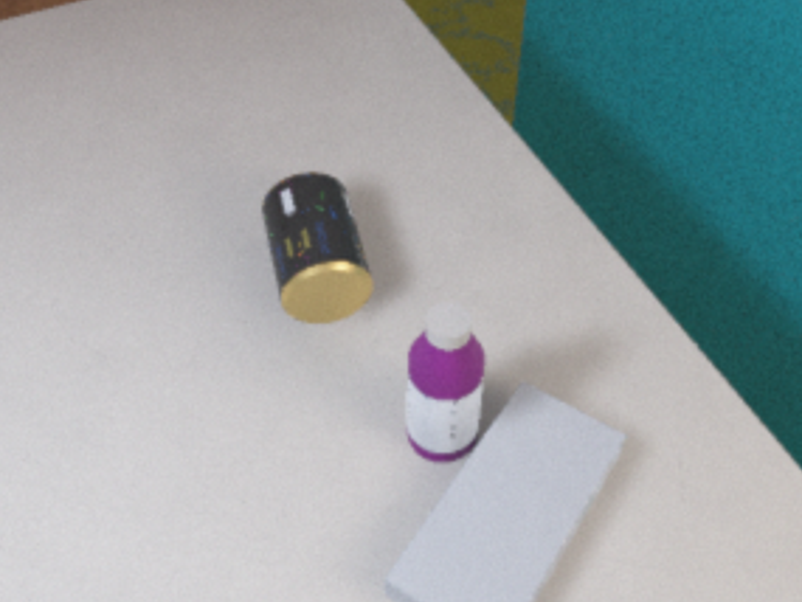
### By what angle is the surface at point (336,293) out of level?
90 deg

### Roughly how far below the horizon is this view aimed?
52 deg

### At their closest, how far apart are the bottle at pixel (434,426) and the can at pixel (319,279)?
96 millimeters

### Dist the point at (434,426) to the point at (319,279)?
153 millimeters

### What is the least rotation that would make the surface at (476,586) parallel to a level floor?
0 deg

